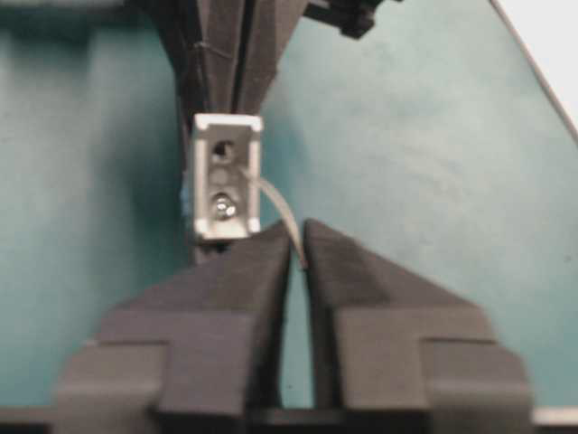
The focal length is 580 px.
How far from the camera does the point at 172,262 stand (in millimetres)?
207

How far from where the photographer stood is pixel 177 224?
0.22 m

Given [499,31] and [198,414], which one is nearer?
[198,414]

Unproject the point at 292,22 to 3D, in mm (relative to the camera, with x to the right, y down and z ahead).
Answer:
(4, -61, 185)

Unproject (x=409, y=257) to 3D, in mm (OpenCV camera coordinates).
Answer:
(53, 18, 232)

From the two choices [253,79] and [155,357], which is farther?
[253,79]

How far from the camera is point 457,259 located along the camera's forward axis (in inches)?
9.32

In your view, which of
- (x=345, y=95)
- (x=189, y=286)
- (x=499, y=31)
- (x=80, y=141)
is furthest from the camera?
(x=499, y=31)

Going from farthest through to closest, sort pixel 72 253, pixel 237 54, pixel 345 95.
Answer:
pixel 345 95
pixel 72 253
pixel 237 54

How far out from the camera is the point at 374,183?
0.25 m

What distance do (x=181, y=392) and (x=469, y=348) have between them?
1.38 inches

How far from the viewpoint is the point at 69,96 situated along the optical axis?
24.4 centimetres

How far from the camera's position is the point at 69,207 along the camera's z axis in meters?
0.21

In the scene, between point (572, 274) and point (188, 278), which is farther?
point (572, 274)

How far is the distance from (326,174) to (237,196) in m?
0.08

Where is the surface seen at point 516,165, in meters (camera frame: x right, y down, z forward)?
(0.116, -0.023, 0.280)

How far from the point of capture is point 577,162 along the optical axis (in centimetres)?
29.1

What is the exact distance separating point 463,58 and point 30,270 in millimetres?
255

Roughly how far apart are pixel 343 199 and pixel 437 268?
0.156 ft

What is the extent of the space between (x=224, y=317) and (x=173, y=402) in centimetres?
1.6

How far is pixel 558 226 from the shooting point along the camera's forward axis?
0.854ft

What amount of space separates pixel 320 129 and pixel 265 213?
5.8 centimetres

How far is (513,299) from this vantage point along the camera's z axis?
0.23m
